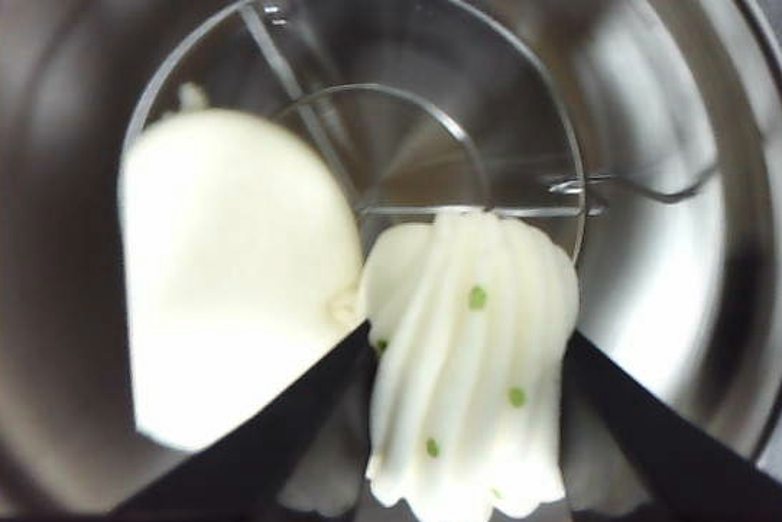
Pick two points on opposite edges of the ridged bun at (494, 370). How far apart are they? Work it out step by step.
True size ≈ 2.9 cm
Edges: (377, 370), (561, 370)
Apparent size = 561 − 377 = 184 px
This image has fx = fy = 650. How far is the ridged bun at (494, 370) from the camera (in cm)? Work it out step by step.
Distance from the camera = focal length × true size / apparent size = 650 × 2.9 / 184 = 10.2 cm
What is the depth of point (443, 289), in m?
0.108
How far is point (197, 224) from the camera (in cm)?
16.9
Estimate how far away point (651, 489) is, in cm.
7.0
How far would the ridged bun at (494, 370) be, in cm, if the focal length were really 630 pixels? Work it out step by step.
Distance from the camera = focal length × true size / apparent size = 630 × 2.9 / 184 = 9.9 cm
